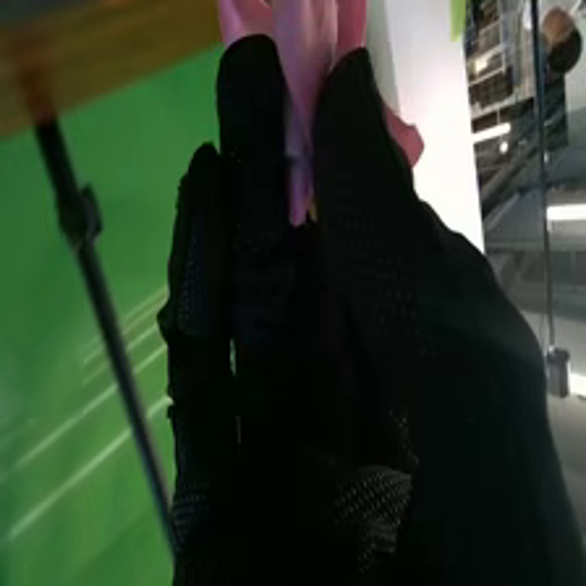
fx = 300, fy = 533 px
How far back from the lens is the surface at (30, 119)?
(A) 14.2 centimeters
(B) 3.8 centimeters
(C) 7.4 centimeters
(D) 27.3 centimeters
(D) 27.3 centimeters
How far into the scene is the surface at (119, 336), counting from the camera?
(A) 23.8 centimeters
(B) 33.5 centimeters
(B) 33.5 centimeters
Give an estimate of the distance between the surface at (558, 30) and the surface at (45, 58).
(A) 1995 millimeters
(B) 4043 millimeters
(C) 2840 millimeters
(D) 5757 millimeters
(C) 2840 millimeters
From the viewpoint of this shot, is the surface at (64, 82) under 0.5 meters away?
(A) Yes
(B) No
(A) Yes
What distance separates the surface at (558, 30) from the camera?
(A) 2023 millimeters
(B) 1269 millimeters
(A) 2023 millimeters
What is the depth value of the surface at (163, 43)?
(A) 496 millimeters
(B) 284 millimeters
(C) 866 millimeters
(B) 284 millimeters
